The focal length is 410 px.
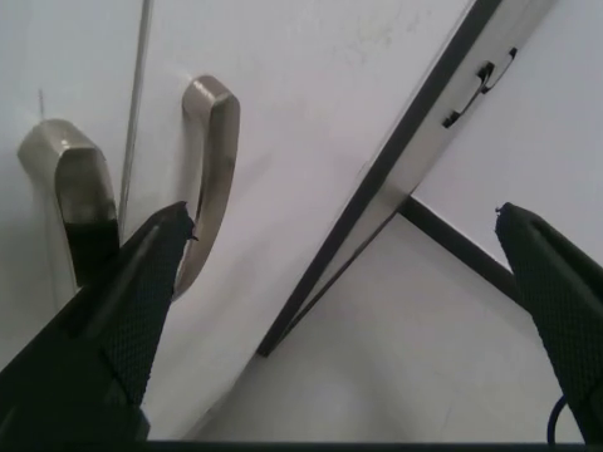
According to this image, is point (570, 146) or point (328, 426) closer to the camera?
point (328, 426)

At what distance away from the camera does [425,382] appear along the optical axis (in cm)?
94.6

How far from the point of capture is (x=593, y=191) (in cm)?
99.4

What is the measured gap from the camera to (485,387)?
39.85 inches

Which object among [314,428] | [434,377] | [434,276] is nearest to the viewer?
[314,428]

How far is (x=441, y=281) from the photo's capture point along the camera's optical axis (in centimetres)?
120.3

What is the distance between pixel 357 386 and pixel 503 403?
1.314 ft

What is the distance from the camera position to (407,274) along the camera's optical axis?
1.161 metres

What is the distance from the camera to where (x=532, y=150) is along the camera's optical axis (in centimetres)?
104.0

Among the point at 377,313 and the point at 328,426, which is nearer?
the point at 328,426

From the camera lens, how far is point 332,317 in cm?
96.3

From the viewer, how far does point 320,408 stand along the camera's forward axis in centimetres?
79.8

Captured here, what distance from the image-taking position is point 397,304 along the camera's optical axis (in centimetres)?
107.2

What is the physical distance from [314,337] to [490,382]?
0.494 m

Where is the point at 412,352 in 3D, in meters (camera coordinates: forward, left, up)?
(0.988, -0.273, -0.309)

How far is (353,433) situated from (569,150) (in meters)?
0.854

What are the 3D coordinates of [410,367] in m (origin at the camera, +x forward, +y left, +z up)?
(0.956, -0.258, -0.335)

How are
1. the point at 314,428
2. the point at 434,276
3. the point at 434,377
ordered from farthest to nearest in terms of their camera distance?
the point at 434,276, the point at 434,377, the point at 314,428

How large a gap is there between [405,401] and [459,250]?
561 mm

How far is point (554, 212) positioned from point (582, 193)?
0.103 m

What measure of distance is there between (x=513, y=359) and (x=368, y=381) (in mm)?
459

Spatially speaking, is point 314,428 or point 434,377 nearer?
point 314,428

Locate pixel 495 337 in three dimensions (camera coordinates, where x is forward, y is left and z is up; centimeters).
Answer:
(112.1, -54.4, -31.2)
